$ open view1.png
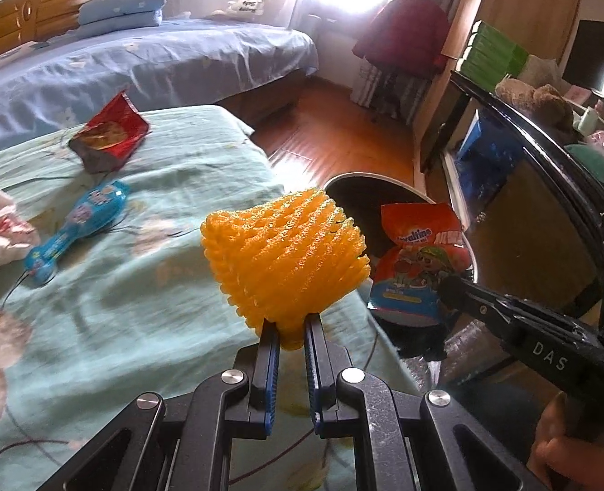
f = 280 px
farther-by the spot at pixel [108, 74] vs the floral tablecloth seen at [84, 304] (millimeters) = 248
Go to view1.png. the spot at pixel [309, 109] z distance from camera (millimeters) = 1695
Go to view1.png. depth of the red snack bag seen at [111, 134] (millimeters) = 199
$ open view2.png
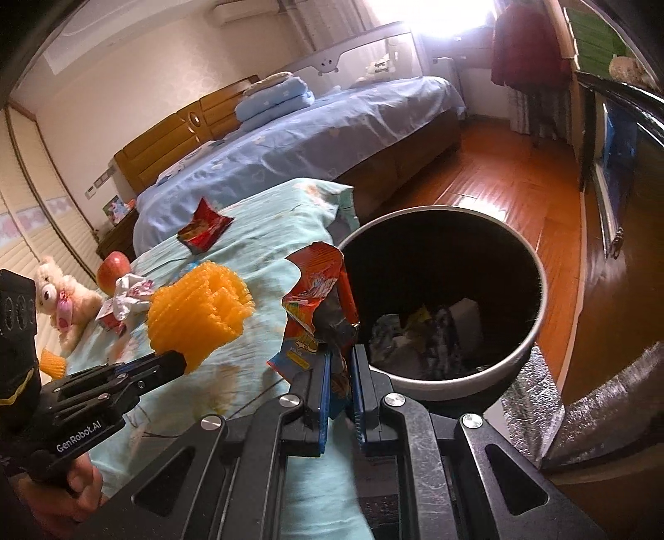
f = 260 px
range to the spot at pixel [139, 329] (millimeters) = 265
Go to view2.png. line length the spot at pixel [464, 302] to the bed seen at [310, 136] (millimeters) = 659
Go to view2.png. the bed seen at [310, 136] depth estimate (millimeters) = 686
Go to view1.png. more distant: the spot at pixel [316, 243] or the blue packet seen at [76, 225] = blue packet seen at [76, 225]
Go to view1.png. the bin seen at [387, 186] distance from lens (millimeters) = 356
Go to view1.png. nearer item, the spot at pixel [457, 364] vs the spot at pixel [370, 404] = spot at pixel [370, 404]
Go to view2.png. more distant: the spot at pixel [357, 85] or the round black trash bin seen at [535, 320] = spot at pixel [357, 85]
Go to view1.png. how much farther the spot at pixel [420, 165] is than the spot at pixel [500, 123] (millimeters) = 587
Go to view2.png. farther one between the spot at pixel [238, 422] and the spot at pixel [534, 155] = spot at pixel [534, 155]
